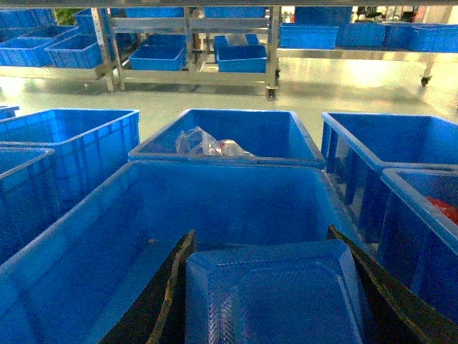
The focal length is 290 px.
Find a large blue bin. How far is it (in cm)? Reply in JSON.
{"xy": [282, 132], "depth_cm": 91.0}
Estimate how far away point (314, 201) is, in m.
0.429
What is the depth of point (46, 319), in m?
0.283
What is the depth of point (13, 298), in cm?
24.5
